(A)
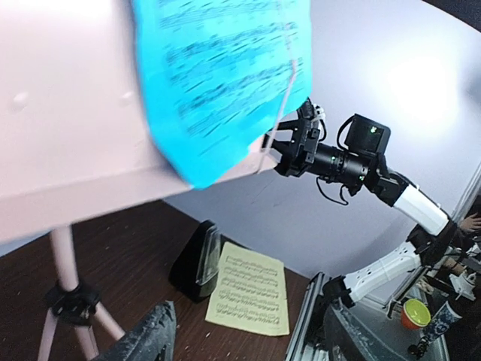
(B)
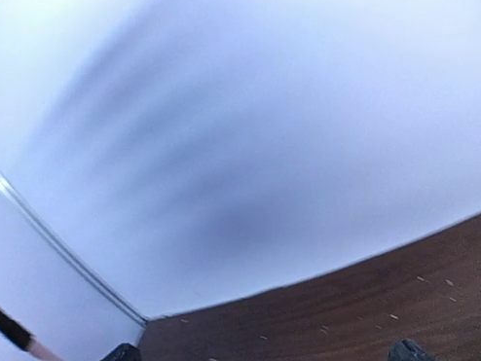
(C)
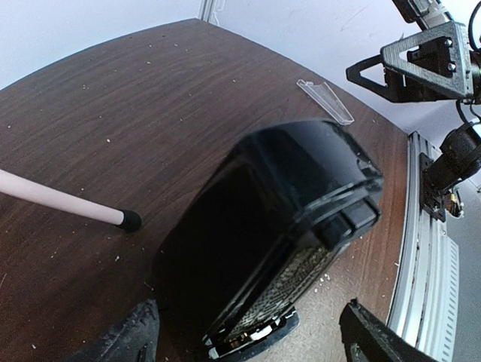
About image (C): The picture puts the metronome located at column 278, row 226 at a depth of 6 cm.
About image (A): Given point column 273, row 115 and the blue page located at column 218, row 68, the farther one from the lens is point column 273, row 115.
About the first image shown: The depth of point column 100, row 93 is 12 cm.
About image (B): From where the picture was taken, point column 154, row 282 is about 87 cm away.
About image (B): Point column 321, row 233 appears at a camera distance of 64 cm.
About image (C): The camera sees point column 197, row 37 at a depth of 55 cm.
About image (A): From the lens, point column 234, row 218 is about 89 cm away.
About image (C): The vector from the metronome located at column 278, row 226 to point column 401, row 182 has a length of 45 cm.
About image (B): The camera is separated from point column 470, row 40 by 38 cm.
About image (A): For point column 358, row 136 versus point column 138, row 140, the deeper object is point column 358, row 136.
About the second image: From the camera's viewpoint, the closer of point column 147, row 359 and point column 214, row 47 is point column 214, row 47.
